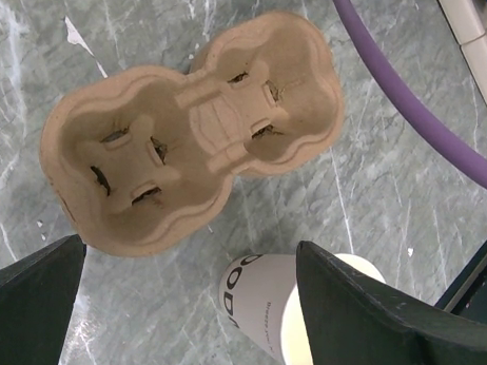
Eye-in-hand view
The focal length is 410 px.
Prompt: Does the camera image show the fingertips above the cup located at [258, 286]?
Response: Yes.

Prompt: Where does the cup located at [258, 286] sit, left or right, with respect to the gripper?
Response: My answer: right.

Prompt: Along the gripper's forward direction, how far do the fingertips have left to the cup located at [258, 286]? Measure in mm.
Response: Something like 52 mm.

